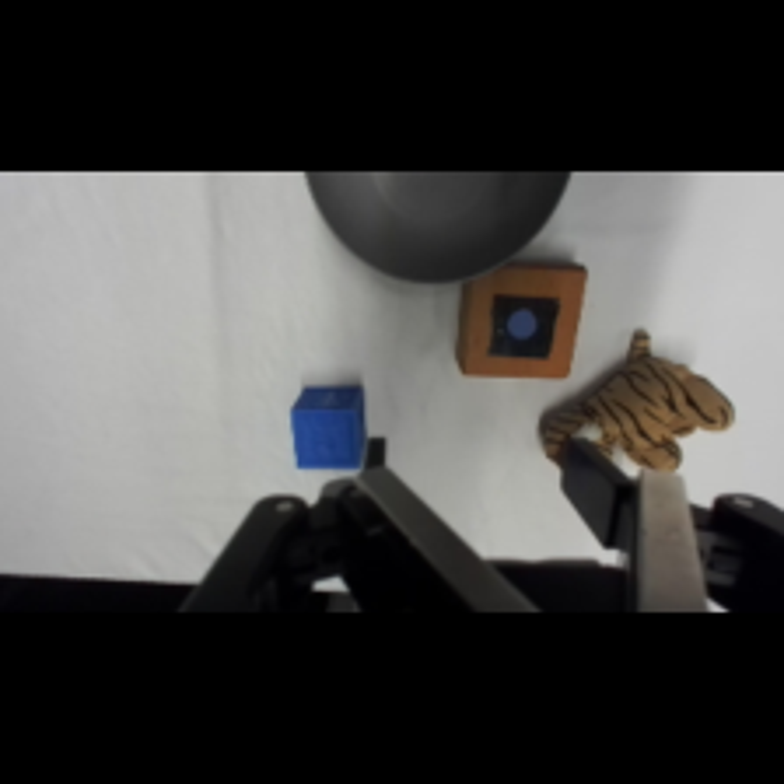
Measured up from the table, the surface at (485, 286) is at 37 mm.
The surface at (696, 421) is 67 mm above the table.
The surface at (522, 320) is 37 mm above the table.
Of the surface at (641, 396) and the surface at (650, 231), the surface at (641, 396) is higher.
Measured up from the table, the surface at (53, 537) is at 0 mm.
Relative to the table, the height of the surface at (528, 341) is 37 mm.
